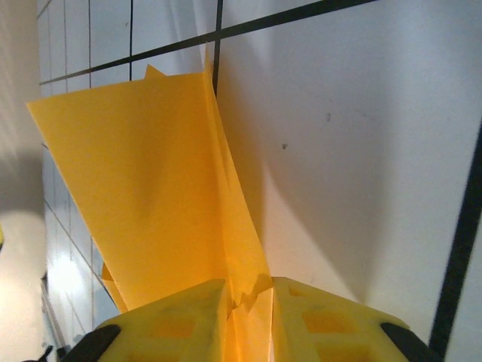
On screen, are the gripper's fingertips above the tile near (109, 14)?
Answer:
No
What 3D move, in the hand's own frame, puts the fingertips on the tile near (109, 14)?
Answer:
10.4 cm to the left, then 8.8 cm up, then 19.2 cm forward
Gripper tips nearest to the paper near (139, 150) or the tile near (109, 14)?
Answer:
The paper
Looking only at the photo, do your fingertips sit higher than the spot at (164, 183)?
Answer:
No
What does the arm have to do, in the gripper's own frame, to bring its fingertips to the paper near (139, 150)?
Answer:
3.9 cm to the left, then 3.5 cm up, then 3.4 cm forward
